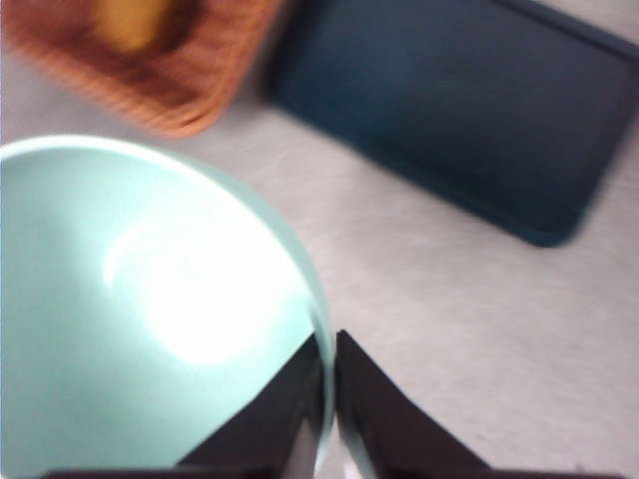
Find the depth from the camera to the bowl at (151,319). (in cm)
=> Approximately 17 cm.
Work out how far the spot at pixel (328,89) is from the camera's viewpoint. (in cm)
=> Approximately 36 cm.
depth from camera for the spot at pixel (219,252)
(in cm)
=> Approximately 16 cm.
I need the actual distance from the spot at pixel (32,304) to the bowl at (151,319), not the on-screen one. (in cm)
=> Approximately 4 cm.
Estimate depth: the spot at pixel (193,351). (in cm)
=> Approximately 17 cm.
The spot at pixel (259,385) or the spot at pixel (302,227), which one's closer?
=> The spot at pixel (259,385).
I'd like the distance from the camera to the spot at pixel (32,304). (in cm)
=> Approximately 15 cm.
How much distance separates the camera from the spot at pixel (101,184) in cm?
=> Approximately 14 cm.
